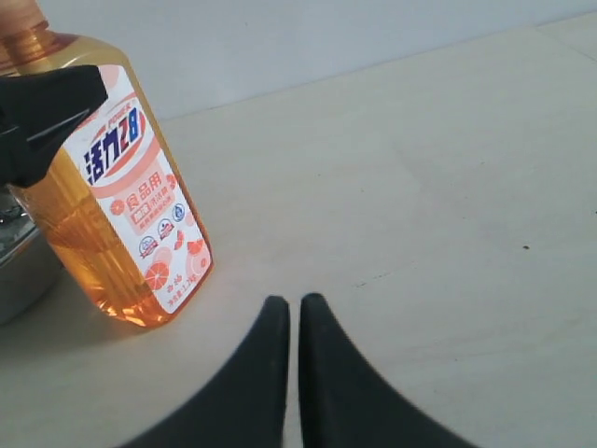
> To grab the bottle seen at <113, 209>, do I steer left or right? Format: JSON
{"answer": "left"}
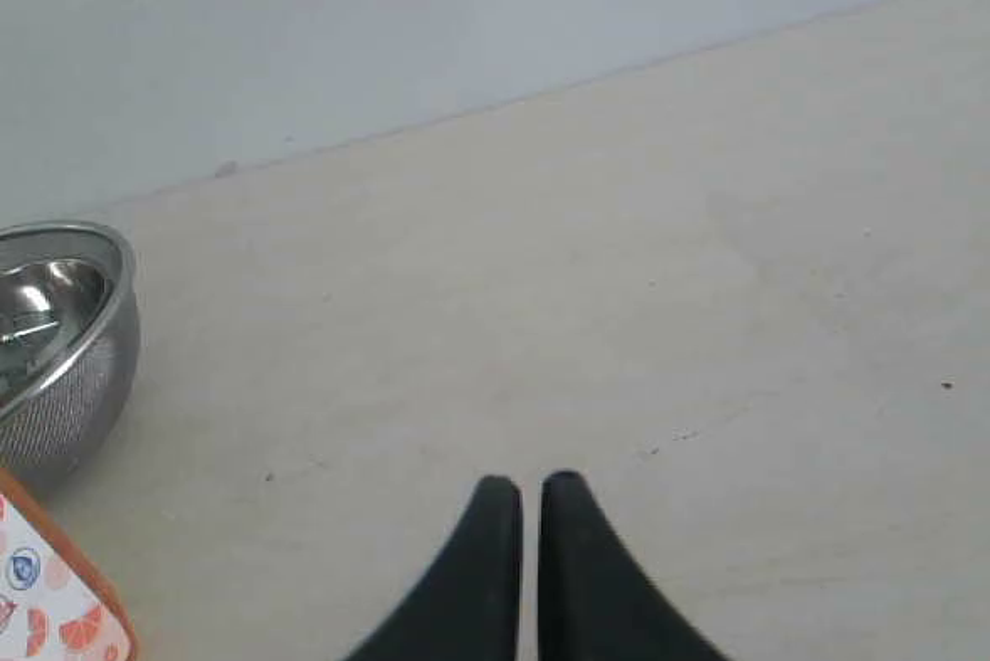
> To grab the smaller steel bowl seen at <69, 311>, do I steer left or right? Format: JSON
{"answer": "left"}
